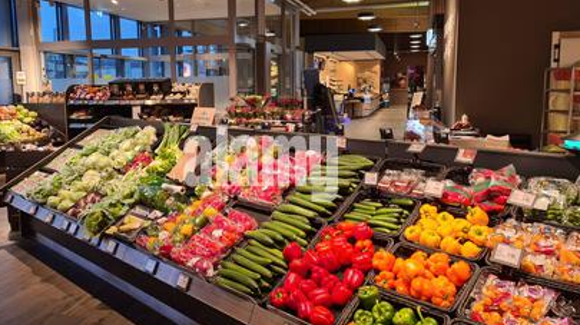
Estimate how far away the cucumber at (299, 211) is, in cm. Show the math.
Edge pixels: (278, 206), (317, 214)
Physical size ≈ 22.1 cm
Apparent size = √((317 - 278)² + (214 - 206)²) = 40 px
Focal length ≈ 510 px
Depth = focal length · physical size / apparent size = 510 · 22.1 / 40 = 281.8 cm
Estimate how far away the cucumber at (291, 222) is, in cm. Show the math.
Edge pixels: (271, 217), (310, 225)
Physical size ≈ 22.3 cm
Apparent size = √((310 - 271)² + (225 - 217)²) = 40 px
Depth = focal length · physical size / apparent size = 510 · 22.3 / 40 = 284.3 cm
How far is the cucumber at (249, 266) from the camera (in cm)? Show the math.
Edge pixels: (230, 256), (272, 273)
Physical size ≈ 22.7 cm
Apparent size = √((272 - 230)² + (273 - 256)²) = 45 px
Depth = focal length · physical size / apparent size = 510 · 22.7 / 45 = 257.3 cm
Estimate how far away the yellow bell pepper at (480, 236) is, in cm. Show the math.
Edge pixels: (468, 231), (489, 238)
Physical size ≈ 10.2 cm
Apparent size = √((489 - 468)² + (238 - 231)²) = 22 px
Depth = focal length · physical size / apparent size = 510 · 10.2 / 22 = 236.5 cm
